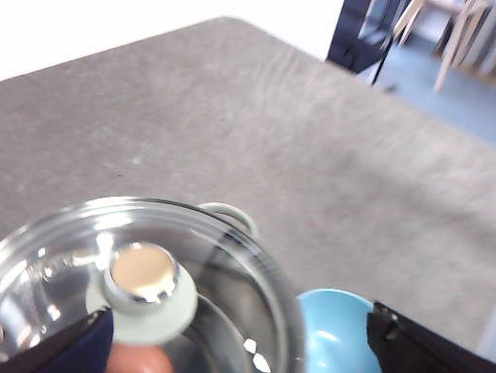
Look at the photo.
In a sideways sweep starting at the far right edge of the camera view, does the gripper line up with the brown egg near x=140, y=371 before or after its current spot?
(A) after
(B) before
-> A
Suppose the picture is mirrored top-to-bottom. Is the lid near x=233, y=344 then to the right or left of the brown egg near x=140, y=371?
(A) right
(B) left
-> A
